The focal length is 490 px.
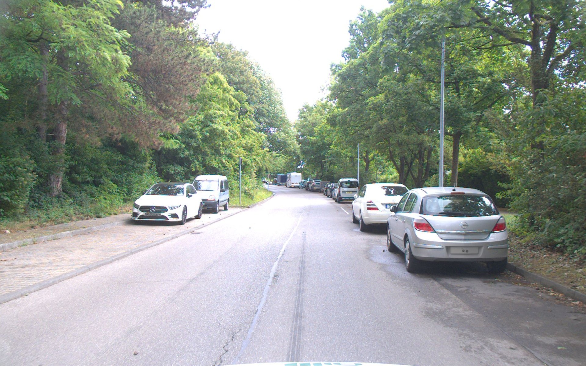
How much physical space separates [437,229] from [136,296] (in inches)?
193

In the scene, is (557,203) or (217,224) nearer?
(557,203)

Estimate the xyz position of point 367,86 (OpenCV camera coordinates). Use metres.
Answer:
(4.16, -5.32, 29.32)

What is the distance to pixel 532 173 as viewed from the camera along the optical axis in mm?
9972

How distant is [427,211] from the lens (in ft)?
27.8

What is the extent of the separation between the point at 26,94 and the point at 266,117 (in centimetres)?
4825

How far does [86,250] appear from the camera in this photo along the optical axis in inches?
419

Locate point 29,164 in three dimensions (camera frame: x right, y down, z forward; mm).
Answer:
(-7906, -432, 14515)

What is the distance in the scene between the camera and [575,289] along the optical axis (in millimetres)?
6798

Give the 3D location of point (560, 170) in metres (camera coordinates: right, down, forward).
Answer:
(4.94, -0.17, 9.28)

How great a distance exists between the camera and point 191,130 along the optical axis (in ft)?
96.7

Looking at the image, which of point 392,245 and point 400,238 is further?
point 392,245

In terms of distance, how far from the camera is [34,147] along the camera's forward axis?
630 inches

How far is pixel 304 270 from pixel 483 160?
23855 mm

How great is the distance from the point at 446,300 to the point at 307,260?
372 cm

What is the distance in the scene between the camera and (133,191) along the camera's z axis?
24108 millimetres

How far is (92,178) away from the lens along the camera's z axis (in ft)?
68.5

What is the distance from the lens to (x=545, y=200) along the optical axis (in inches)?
385

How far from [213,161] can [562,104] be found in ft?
77.4

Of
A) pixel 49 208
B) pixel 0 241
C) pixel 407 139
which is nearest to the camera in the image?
pixel 0 241

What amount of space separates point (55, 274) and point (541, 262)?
26.9 ft

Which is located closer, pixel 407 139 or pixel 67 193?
pixel 67 193

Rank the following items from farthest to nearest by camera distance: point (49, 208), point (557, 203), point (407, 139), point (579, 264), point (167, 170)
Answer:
point (167, 170)
point (407, 139)
point (49, 208)
point (557, 203)
point (579, 264)
